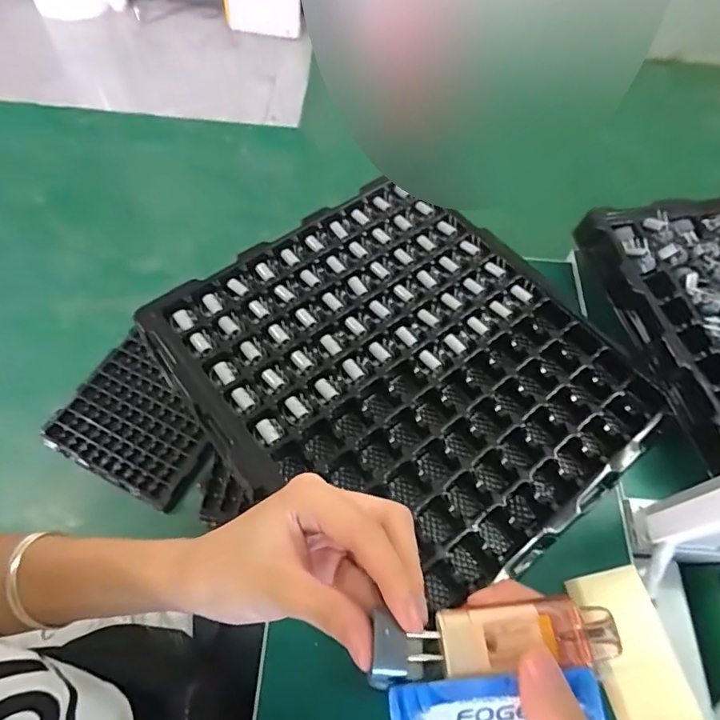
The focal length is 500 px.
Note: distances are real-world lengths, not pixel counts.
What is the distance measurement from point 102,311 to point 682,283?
4.548ft

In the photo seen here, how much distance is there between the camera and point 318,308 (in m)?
0.50

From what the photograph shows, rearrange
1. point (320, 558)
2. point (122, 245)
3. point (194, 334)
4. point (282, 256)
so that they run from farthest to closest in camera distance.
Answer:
point (122, 245) → point (282, 256) → point (194, 334) → point (320, 558)

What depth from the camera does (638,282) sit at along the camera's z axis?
1.559 feet

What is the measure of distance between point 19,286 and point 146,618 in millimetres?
1415

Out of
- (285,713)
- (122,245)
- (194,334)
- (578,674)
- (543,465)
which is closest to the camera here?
(578,674)

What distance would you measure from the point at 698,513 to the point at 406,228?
0.38 metres

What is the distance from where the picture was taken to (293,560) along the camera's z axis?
0.741ft

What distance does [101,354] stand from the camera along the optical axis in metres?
1.31

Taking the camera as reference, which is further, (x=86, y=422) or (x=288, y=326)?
(x=86, y=422)

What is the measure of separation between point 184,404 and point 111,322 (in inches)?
13.64

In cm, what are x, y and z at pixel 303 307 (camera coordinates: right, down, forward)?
(-5.6, -5.2, 49.8)

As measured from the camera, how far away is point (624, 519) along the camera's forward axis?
430 mm

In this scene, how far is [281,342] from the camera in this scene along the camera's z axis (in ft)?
1.58

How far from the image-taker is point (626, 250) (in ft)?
1.70

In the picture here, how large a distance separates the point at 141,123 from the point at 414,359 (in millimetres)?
1857

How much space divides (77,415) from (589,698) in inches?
50.78

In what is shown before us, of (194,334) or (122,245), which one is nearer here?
(194,334)

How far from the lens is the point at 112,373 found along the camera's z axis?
4.202 ft

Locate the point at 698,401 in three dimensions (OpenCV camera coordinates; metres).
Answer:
(0.296, 0.036, 0.434)

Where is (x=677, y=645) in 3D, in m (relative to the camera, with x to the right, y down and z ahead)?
(0.261, 0.234, 0.408)

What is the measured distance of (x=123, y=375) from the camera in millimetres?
1286

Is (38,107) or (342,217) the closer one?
(342,217)
